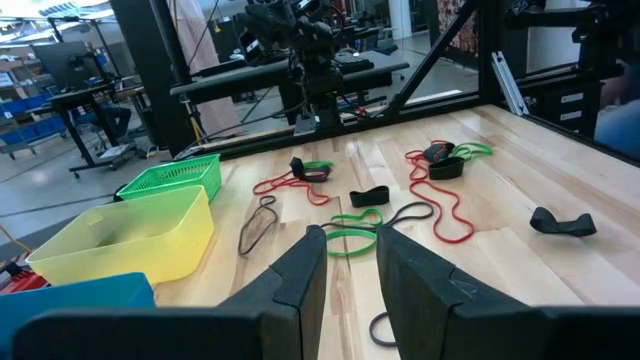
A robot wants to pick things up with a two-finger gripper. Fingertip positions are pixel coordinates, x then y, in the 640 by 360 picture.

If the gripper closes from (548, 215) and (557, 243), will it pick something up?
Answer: Yes

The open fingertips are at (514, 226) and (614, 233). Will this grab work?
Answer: Yes

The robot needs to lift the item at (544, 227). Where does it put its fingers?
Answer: [[520, 228], [604, 231]]

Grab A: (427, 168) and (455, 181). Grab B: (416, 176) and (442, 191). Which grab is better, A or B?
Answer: A

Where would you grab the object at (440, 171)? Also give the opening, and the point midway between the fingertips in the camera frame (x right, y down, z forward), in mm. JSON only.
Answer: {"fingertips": [[422, 176], [465, 164]], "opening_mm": 69, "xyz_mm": [178, -18, 473]}

